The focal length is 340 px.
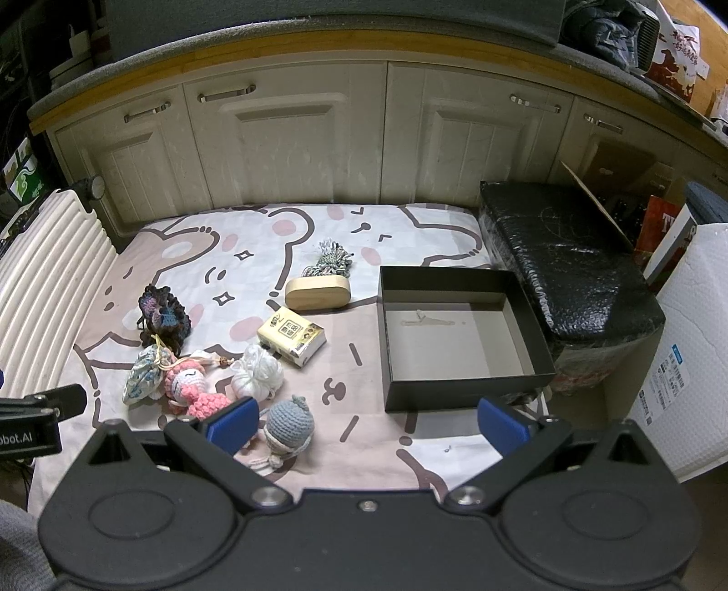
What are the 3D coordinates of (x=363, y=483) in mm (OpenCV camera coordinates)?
(-8, 177, 323)

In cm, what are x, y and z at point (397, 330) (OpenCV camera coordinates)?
(3.6, 2.1, 46.0)

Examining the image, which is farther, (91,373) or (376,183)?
(376,183)

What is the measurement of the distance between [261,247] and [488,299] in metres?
0.389

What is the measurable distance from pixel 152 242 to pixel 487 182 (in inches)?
27.09

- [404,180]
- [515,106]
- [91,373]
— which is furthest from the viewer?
[404,180]

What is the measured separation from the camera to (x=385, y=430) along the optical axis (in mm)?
364

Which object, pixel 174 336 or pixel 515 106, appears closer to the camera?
pixel 174 336

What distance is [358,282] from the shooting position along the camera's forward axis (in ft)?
1.692

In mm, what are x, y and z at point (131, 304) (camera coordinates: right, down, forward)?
(-413, -18, 475)

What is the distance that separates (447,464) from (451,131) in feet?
1.747

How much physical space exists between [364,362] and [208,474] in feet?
1.194

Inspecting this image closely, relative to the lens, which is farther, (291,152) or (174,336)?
(291,152)

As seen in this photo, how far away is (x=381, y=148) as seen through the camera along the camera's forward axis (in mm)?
561

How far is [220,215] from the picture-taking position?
2.027 ft

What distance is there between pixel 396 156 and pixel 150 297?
18.90 inches

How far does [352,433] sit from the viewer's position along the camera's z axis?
0.361 metres

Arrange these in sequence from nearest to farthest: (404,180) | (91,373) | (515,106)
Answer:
(91,373)
(515,106)
(404,180)

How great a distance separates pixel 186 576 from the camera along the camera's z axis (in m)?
0.032

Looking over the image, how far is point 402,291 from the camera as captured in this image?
0.475 m

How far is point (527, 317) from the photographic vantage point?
0.414m

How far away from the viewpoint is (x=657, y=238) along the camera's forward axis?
1.476ft

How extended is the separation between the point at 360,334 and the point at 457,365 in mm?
136
